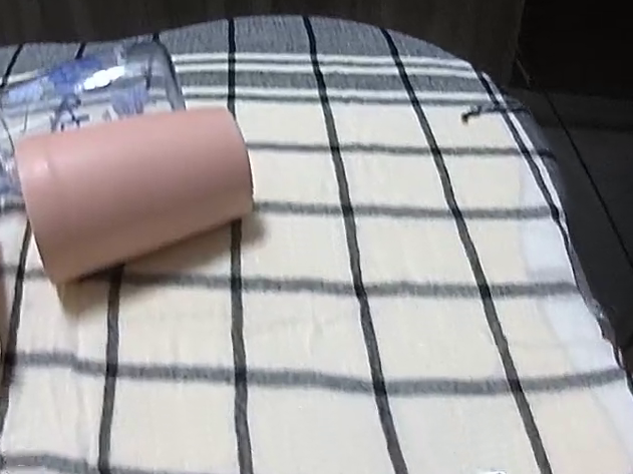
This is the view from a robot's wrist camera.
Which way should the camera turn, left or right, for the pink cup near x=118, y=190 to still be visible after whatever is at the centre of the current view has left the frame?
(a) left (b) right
a
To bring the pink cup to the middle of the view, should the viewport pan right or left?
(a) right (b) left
b
